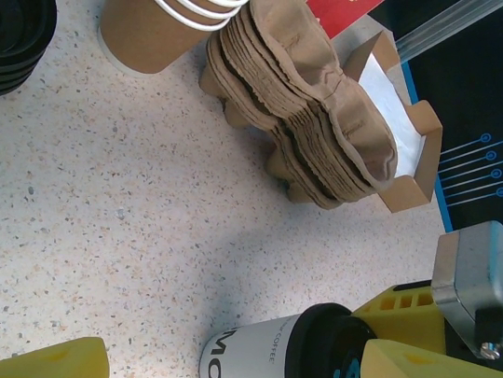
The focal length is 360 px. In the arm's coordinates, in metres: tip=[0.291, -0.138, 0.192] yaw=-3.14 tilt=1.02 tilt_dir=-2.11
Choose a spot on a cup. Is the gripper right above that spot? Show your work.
Cup: at (252, 369)
Where the gripper would land: (47, 354)
Offset right in the image ≈ 0.106 m
Offset up in the image ≈ -0.007 m
Image right, in the arm's axes = (cos(yaw), sin(yaw)) = (cos(-3.14), sin(-3.14)) = (-1.000, -0.002)
Image up, in the arm's axes = (-sin(yaw), cos(yaw)) = (0.002, -1.000)
Move = offset right · image right + offset up · image up = 0.106 · (-1.000, -0.002) + (-0.007) · (0.002, -1.000) = (-0.106, 0.007) m
Target = tip + move = (0.291, -0.138) + (-0.106, 0.007) = (0.185, -0.131) m
Length of the move = √((-0.106)² + 0.007²) = 0.106 m
Lined up (within 0.02 m)? 0.106 ≥ 0.02, so no
